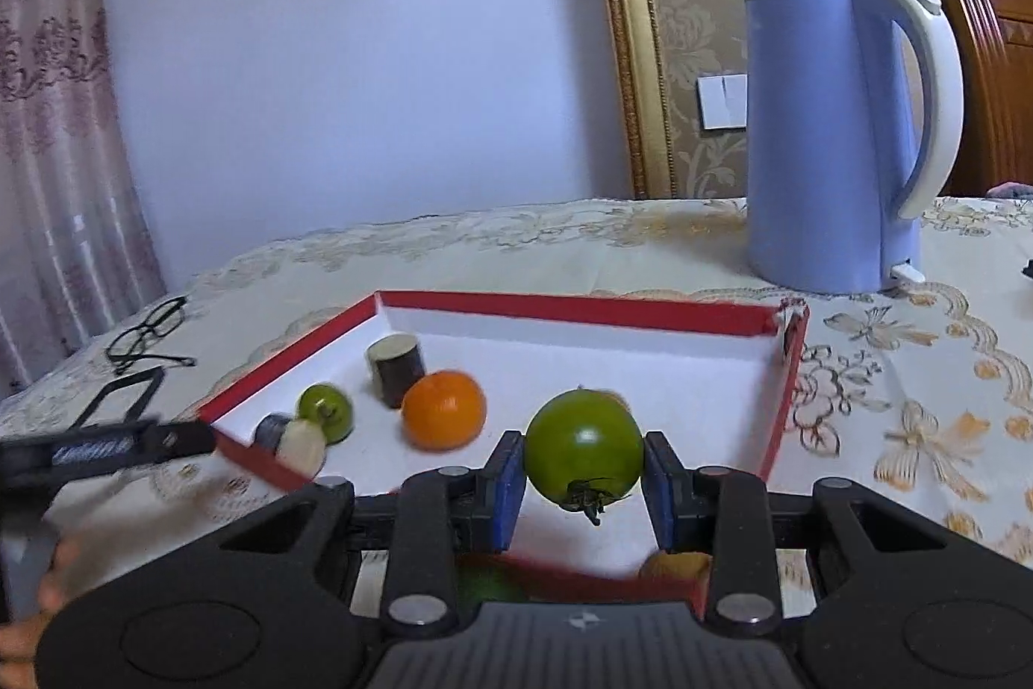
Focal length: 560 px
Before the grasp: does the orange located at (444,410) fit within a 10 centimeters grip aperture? Yes.
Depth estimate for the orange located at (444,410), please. 27.0 centimeters.
